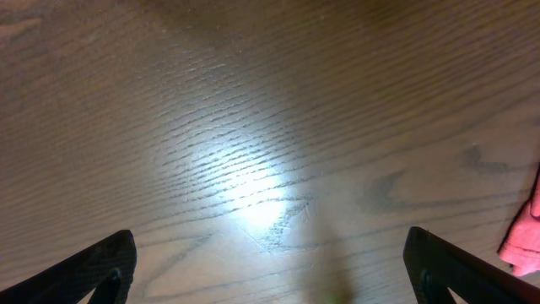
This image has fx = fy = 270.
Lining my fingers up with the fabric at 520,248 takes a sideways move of 22.2 centimeters to the right.
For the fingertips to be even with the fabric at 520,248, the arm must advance 11.2 centimeters.
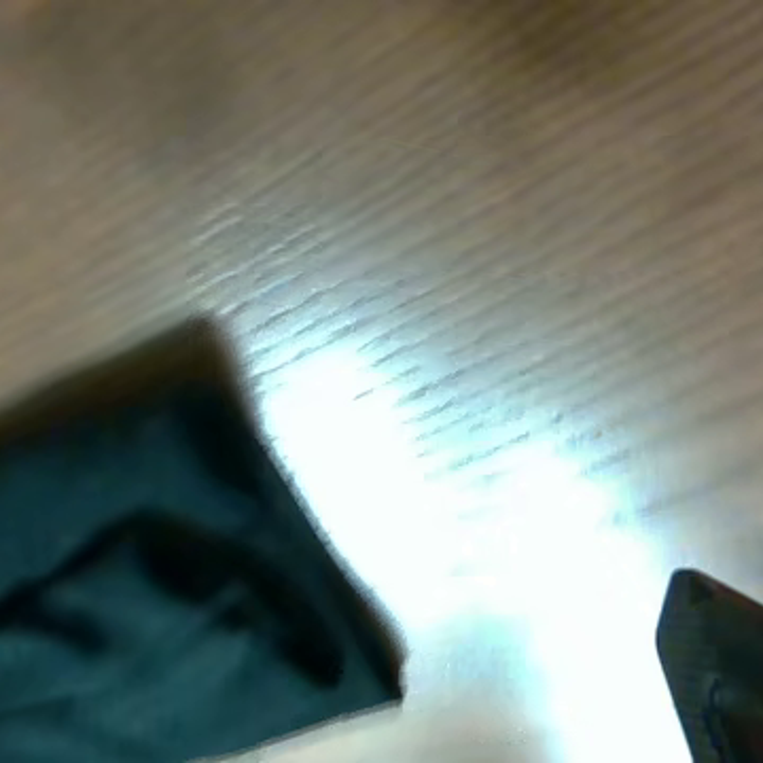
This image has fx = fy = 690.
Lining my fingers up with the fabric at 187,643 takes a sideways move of 3.8 centimeters to the left.
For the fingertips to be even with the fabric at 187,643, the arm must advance 7.9 centimeters.
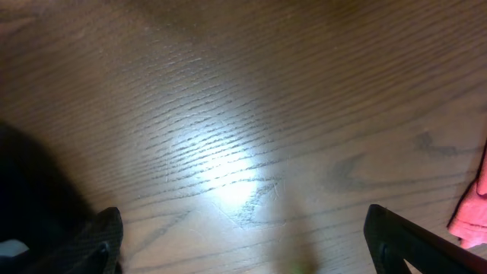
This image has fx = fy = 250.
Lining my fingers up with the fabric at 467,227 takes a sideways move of 22.3 centimeters to the right.
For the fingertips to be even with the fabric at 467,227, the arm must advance 11.3 centimeters.
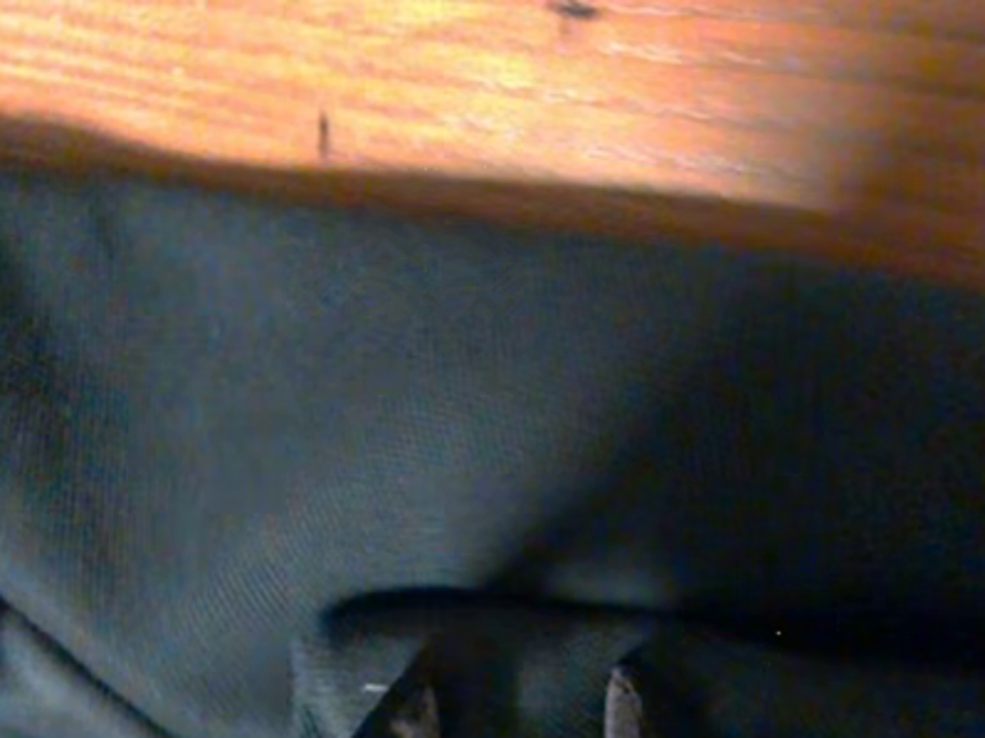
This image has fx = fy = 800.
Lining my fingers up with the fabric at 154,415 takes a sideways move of 5.5 centimeters to the left.
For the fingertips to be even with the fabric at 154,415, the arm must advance 3.9 centimeters.
